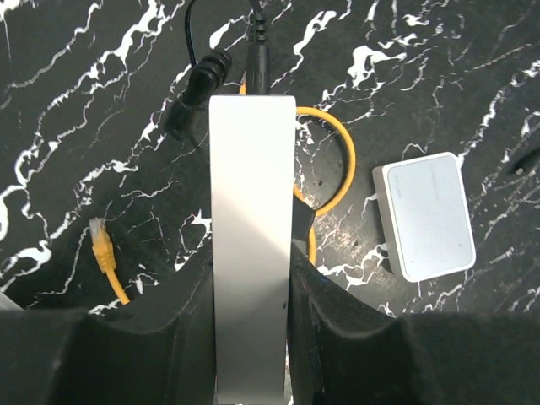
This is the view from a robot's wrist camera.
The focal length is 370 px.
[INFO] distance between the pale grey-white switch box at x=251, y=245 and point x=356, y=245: 9.5 in
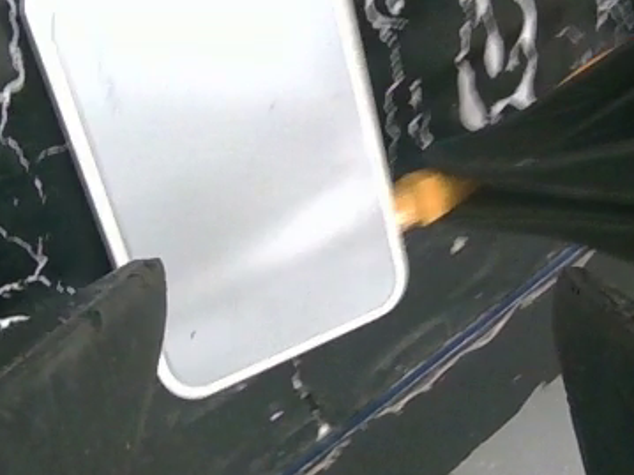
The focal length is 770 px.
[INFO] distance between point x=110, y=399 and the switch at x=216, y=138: 3.1 in
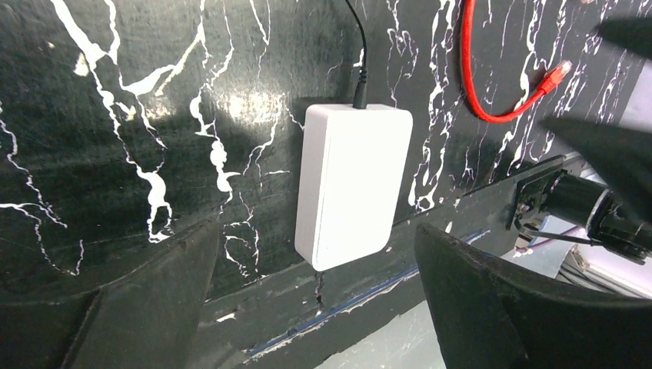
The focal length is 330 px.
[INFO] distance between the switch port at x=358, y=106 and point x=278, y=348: 7.5 in
